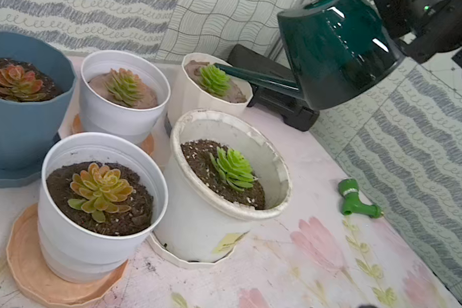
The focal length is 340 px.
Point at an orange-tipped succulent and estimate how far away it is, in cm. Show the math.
Position in the image: (98, 183)
Endpoints: (70, 186), (126, 198)
Span in the image = sqrt((126 - 70)^2 + (198 - 186)^2) = 57 px
True span: about 5.6 cm
Depth = focal length * true span / span in the image = 340 * 5.6 / 57 = 33.4 cm
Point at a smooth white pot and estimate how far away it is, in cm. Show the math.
Position in the image: (82, 254)
Endpoints: (38, 201), (163, 216)
Span in the image = sqrt((163 - 38)^2 + (216 - 201)^2) = 126 px
True span: about 12.8 cm
Depth = focal length * true span / span in the image = 340 * 12.8 / 126 = 34.5 cm
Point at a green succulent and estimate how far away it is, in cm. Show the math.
Position in the image: (232, 166)
Endpoints: (218, 147), (248, 188)
Span in the image = sqrt((248 - 218)^2 + (188 - 147)^2) = 51 px
True span: about 6.4 cm
Depth = focal length * true span / span in the image = 340 * 6.4 / 51 = 42.7 cm
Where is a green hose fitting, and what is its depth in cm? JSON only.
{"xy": [353, 206], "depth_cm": 69.6}
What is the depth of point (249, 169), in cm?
45.1
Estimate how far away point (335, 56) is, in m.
0.522
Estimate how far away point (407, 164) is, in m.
0.778
